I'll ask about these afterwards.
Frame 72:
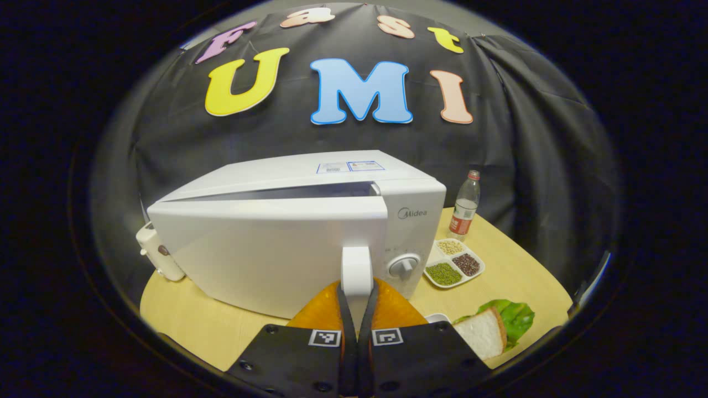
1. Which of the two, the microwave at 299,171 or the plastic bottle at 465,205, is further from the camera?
the plastic bottle
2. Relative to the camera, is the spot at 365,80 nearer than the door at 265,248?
no
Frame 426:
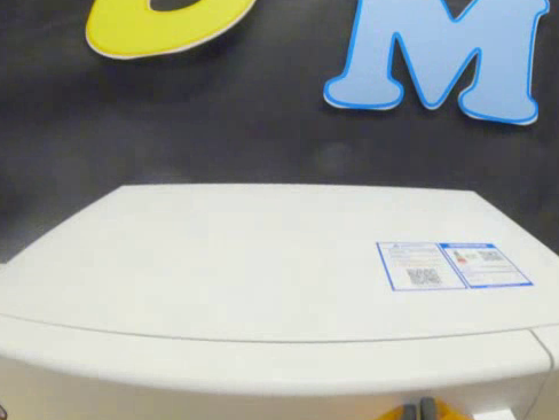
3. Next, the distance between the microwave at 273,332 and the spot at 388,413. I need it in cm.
6 cm
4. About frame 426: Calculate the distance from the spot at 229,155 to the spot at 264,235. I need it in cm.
32 cm
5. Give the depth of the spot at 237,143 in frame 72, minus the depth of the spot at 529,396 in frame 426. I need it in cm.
35 cm
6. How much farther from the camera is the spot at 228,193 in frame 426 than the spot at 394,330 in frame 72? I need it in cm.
30 cm
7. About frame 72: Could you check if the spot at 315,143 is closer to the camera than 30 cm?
no
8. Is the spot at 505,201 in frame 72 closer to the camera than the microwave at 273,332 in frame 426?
no
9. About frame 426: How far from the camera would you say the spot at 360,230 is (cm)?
26 cm
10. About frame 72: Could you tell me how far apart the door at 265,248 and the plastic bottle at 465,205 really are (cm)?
43 cm
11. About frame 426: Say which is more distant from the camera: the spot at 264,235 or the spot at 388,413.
the spot at 264,235
